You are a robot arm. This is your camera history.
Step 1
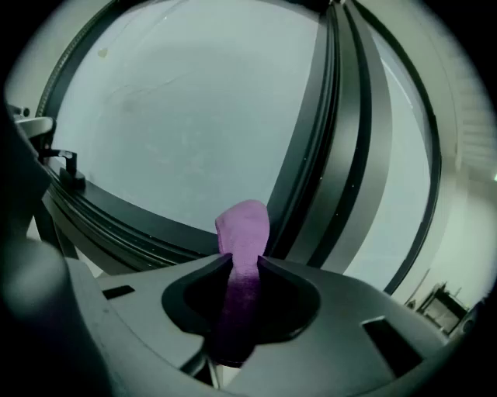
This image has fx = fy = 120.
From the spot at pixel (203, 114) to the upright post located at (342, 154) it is seventeen centimetres.
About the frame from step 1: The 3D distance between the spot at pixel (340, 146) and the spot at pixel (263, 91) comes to thirteen centimetres.
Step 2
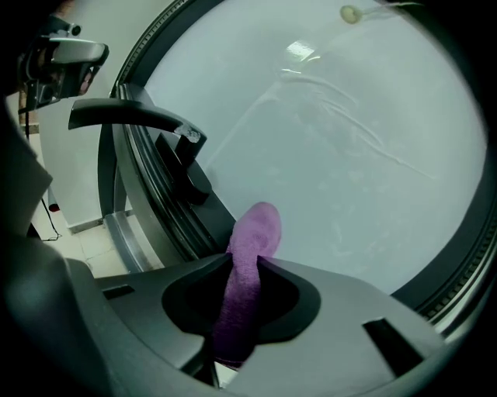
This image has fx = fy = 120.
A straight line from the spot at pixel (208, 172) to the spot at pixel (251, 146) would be eight centimetres long.
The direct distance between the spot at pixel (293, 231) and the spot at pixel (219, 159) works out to fourteen centimetres.
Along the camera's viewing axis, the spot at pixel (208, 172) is seventeen centimetres out.
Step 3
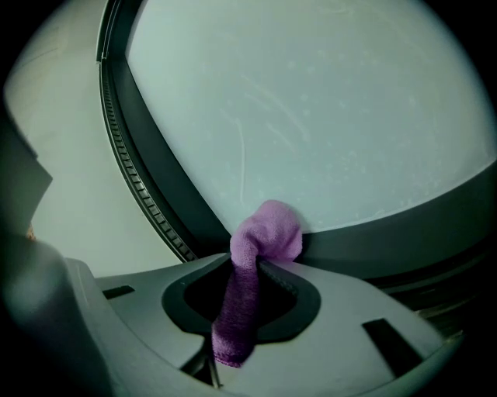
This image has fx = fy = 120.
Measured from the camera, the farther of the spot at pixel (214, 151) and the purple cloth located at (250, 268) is the spot at pixel (214, 151).
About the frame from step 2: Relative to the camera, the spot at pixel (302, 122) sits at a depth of eleven centimetres.
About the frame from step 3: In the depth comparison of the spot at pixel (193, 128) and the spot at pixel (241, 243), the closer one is the spot at pixel (241, 243).
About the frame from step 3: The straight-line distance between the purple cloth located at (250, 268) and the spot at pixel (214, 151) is thirteen centimetres.
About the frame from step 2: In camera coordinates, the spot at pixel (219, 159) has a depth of sixteen centimetres.
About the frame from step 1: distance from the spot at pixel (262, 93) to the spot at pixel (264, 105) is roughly two centimetres
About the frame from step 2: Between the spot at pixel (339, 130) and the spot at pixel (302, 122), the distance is four centimetres.
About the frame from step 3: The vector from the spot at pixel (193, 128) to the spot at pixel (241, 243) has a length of fourteen centimetres.
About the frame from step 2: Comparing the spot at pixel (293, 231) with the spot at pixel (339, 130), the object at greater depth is the spot at pixel (293, 231).
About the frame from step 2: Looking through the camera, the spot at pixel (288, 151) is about twelve centimetres away.
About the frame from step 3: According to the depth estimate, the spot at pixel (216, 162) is thirteen centimetres from the camera.
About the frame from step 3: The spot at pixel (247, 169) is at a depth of eleven centimetres.
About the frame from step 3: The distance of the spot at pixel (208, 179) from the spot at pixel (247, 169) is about eight centimetres.
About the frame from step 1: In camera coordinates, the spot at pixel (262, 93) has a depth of thirteen centimetres.
